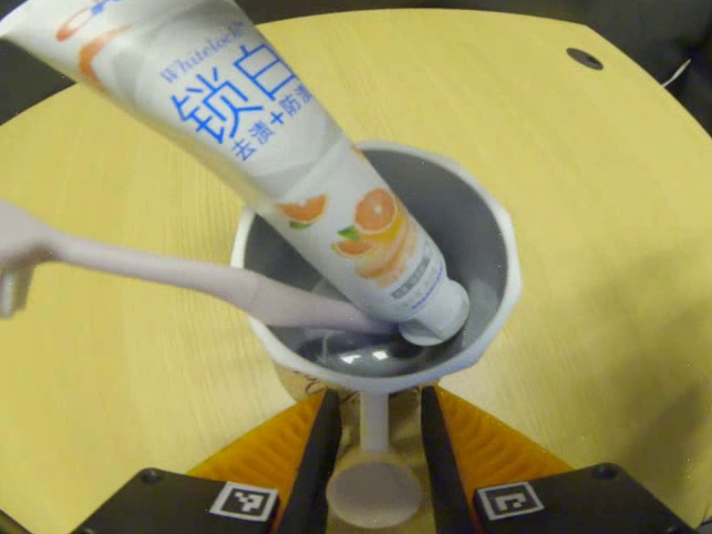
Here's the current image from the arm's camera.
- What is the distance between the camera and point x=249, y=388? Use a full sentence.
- Point x=249, y=388 appears at a camera distance of 176 millimetres.
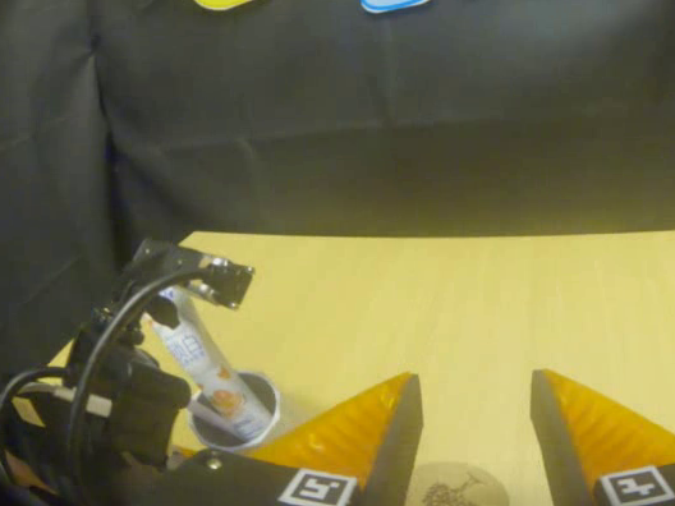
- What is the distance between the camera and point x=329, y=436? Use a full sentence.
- Point x=329, y=436 appears at a camera distance of 114 millimetres.
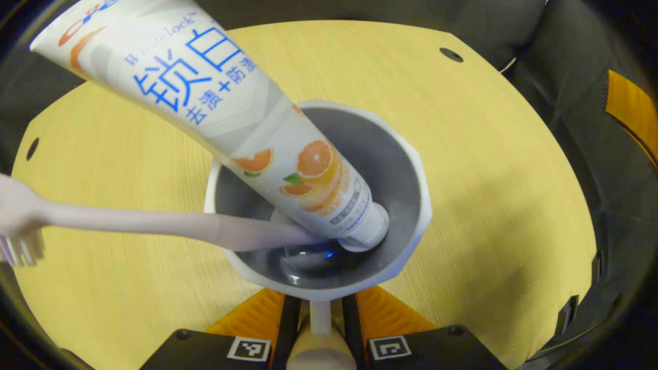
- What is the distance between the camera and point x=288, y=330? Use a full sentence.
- Point x=288, y=330 appears at a camera distance of 73 millimetres.
